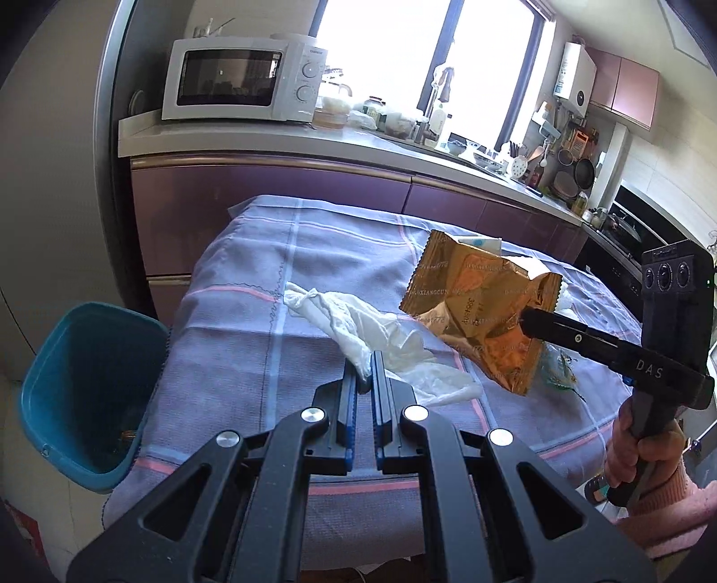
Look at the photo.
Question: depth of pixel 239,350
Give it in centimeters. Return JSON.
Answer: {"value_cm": 18.6}

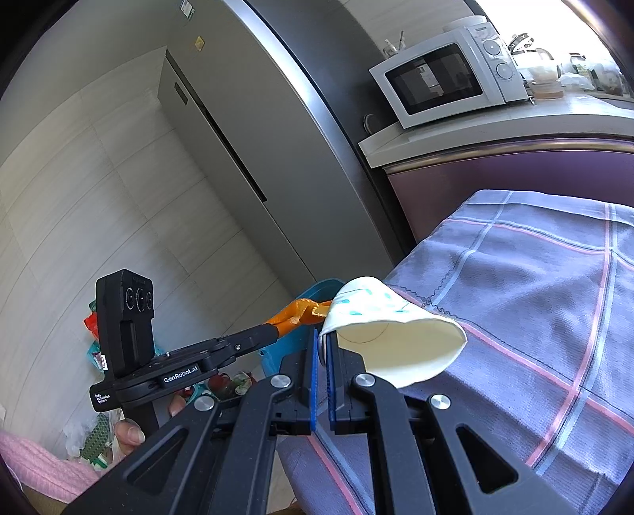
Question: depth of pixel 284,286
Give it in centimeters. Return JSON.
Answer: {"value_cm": 158.1}

